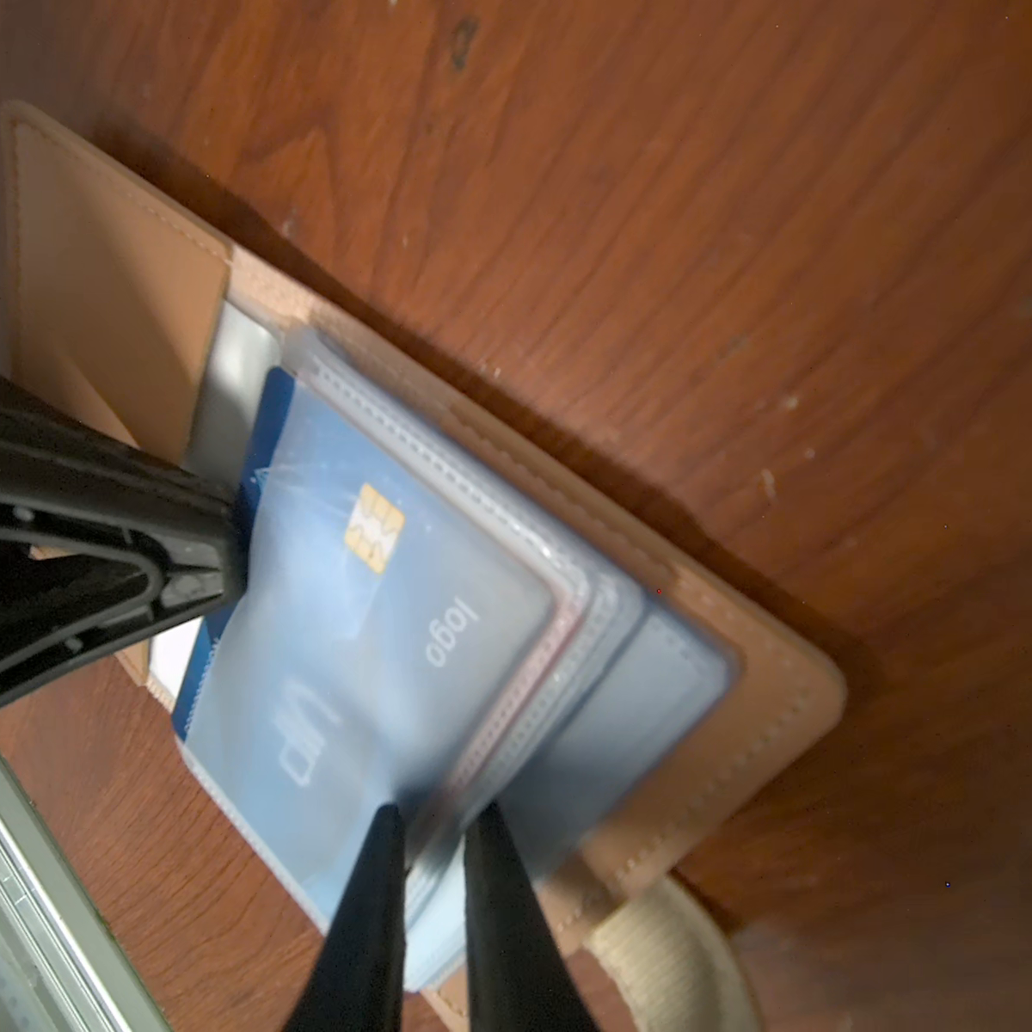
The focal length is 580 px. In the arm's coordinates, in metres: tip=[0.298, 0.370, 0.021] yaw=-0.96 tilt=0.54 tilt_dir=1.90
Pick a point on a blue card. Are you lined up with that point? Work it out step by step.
Blue card: pixel (358, 616)
Spot straight below the gripper: (438, 825)
Gap right in the picture ≈ -0.017 m
Gap up in the picture ≈ 0.031 m
Picture right, in the arm's axes = (cos(yaw), sin(yaw)) = (cos(-0.96), sin(-0.96)) = (0.574, -0.819)
Picture up, in the arm's axes = (-sin(yaw), cos(yaw)) = (0.819, 0.574)
Move = gap right × picture right + gap up × picture up = -0.017 × (0.574, -0.819) + 0.031 × (0.819, 0.574) = (0.016, 0.032) m
Target = tip + move = (0.298, 0.370) + (0.016, 0.032) = (0.314, 0.402) m
Length of the move = √(0.016² + 0.032²) = 0.036 m
Lined up (within 0.02 m)? 0.036 ≥ 0.02, so no
